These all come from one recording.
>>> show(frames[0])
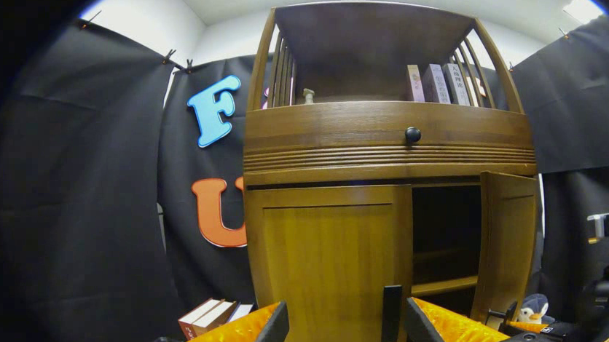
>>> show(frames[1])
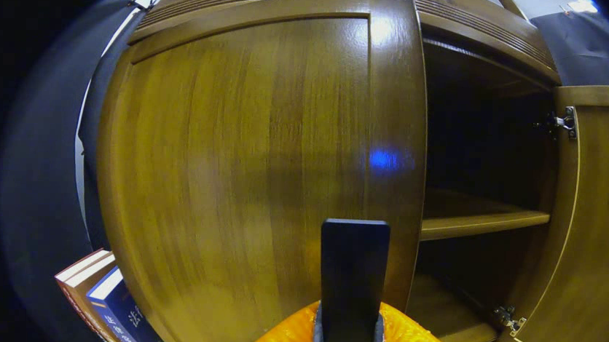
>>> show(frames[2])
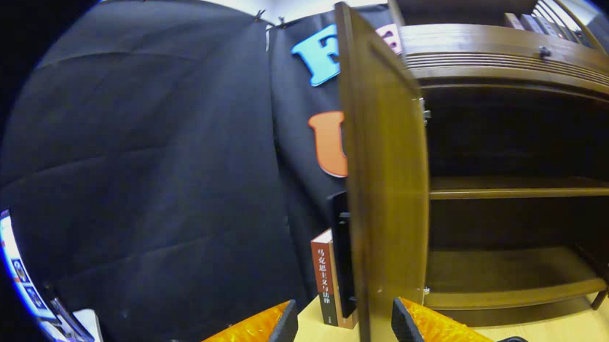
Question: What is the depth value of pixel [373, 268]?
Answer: 5.3 inches

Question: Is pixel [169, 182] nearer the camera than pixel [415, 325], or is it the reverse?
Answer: Pixel [415, 325]

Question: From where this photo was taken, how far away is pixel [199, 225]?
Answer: 26.0 inches

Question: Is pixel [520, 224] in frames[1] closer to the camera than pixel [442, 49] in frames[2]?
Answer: Yep

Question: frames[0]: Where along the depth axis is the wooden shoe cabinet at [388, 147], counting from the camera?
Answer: 13.8 inches

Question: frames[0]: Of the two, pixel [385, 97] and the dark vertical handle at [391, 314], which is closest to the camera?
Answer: The dark vertical handle at [391, 314]

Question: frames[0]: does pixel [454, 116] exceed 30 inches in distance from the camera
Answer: Nope

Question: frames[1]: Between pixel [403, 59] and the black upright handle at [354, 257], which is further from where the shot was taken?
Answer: Pixel [403, 59]

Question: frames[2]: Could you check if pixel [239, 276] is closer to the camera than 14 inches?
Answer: Nope

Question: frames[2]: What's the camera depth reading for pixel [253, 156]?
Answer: 31.5 inches

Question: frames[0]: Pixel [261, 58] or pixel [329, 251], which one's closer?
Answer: Pixel [329, 251]

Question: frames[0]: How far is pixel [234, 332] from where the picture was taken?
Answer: 3.6 inches

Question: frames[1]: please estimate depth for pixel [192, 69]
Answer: 5.7 inches

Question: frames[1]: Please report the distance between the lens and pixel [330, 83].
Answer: 5.7 inches

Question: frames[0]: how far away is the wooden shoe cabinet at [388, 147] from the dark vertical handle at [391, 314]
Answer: 12.8 inches

